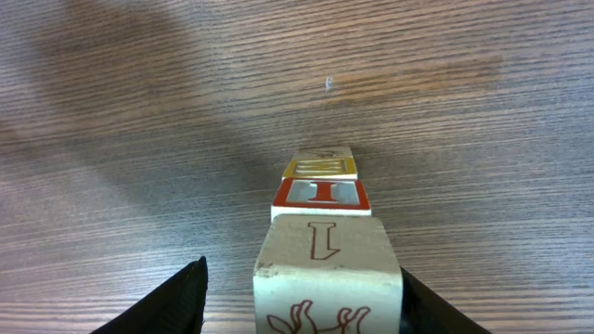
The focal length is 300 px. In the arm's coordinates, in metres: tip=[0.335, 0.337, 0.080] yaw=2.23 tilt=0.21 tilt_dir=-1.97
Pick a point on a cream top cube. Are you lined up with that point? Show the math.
Cream top cube: at (325, 264)
Where the gripper would land: (310, 188)
Error right in the image ≈ 0.009 m
Error up in the image ≈ 0.022 m, ignoring height (the point only appears below the landing spot because of the viewpoint)
Image right, in the arm's axes = (cos(yaw), sin(yaw)) = (cos(2.23), sin(2.23)) = (-0.612, 0.790)
Image up, in the arm's axes = (-sin(yaw), cos(yaw)) = (-0.790, -0.612)
Move = error right × image right + error up × image up = 0.009 × (-0.612, 0.790) + 0.022 × (-0.790, -0.612) = (-0.023, -0.006) m
Target = tip + move = (0.335, 0.337) + (-0.023, -0.006) = (0.312, 0.331) m
Distance to move = √((-0.023)² + (-0.006)²) = 0.024 m
Lined up (within 0.02 m)? 0.024 ≥ 0.02, so no
